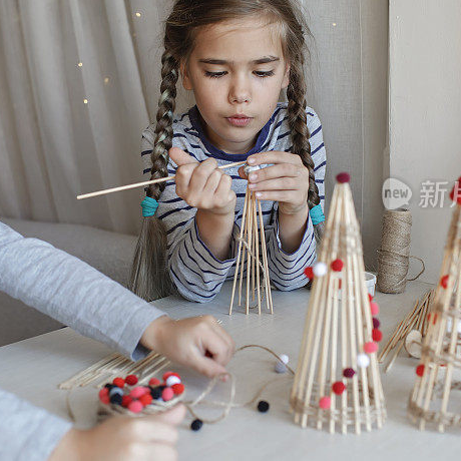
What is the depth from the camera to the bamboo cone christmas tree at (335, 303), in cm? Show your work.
Opposite edges: (339, 173), (339, 433)
True size parallel to the image plane ≈ 26.6 cm
Size in pixels = 433 − 173 = 260 px
Focal length ≈ 670 px
Depth = focal length × true size ÷ size in pixels = 670 × 26.6 ÷ 260 = 68.5 cm
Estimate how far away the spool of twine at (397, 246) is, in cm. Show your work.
Opposite edges: (399, 208), (399, 293)
True size parallel to the image plane ≈ 14.0 cm
Size in pixels = 293 − 208 = 85 px
Depth = focal length × true size ÷ size in pixels = 670 × 14.0 ÷ 85 = 110.4 cm
